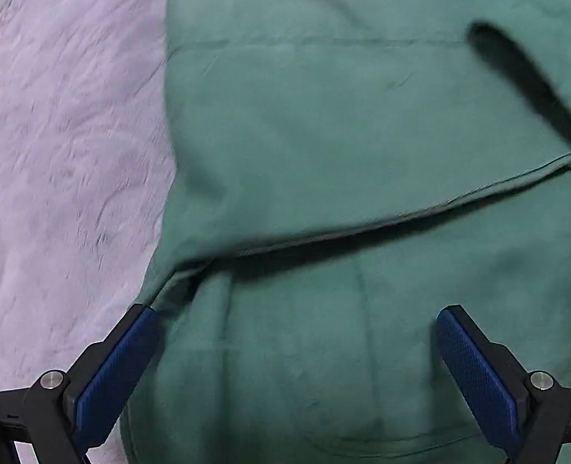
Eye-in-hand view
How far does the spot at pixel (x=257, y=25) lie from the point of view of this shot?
Looks like 0.136 metres.

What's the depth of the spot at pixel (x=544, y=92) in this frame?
About 0.118 metres.

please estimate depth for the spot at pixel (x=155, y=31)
The depth is 0.167 metres.

